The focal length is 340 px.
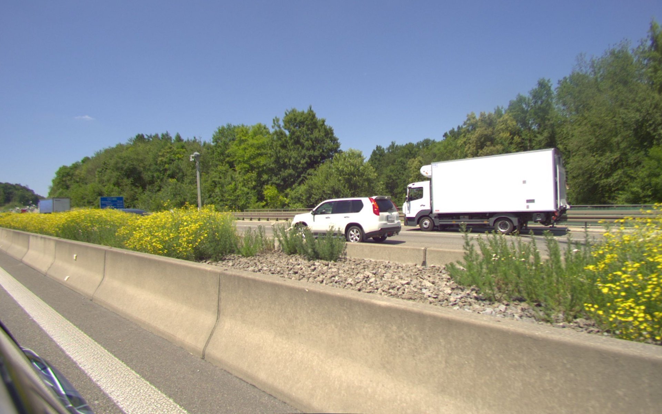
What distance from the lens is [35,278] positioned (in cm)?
783

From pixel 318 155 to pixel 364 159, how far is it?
569 centimetres

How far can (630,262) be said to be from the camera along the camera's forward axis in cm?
250

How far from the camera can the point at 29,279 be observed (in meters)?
7.71

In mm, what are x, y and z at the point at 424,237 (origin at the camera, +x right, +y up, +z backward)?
(2993, -925, -10419)

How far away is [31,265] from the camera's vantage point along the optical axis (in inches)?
348

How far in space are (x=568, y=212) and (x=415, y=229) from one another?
7.45 m

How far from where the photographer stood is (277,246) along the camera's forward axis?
20.4 ft

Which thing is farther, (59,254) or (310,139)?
(310,139)

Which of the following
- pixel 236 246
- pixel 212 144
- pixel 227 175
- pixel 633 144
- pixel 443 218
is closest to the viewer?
pixel 236 246

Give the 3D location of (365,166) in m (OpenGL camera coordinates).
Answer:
(3.51, 3.36, -30.51)

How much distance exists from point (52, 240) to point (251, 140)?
46871mm

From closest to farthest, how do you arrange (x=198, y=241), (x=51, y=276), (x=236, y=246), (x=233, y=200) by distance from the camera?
(x=198, y=241) → (x=236, y=246) → (x=51, y=276) → (x=233, y=200)

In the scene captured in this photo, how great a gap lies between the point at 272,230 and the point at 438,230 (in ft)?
20.0

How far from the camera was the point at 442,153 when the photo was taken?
227ft

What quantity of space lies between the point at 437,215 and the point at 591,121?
33.2m

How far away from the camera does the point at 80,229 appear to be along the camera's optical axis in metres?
8.55

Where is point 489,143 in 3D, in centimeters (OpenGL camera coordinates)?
(2643, 986, -5555)

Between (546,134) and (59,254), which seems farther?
(546,134)

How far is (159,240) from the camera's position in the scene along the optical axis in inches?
216

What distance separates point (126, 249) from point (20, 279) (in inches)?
132

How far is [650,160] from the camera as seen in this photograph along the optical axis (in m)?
26.1
